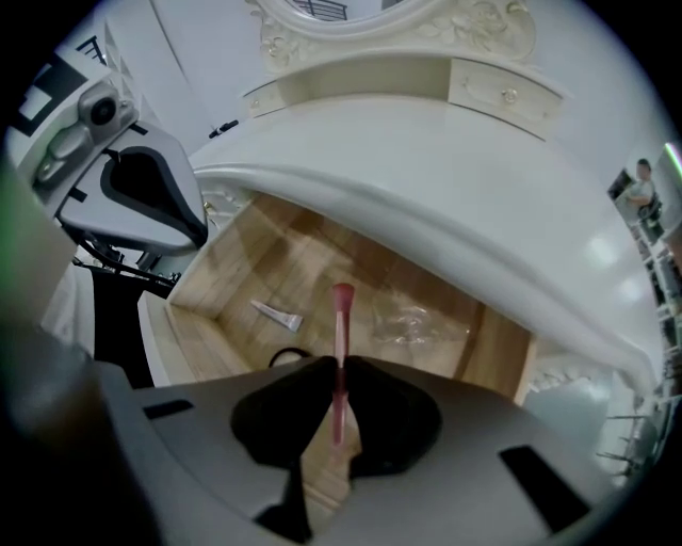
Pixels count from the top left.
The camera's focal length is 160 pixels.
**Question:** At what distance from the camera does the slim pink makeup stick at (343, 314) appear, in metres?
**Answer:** 0.131 m from the camera.

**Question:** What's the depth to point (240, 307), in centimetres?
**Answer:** Its depth is about 19.9 cm.

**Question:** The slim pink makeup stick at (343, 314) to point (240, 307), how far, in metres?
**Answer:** Around 0.161 m, point to point.

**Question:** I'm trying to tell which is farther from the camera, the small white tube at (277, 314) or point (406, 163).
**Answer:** The small white tube at (277, 314) is more distant.

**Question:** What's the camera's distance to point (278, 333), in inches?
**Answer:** Estimated at 7.0 in.

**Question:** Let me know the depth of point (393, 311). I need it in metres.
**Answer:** Roughly 0.171 m.

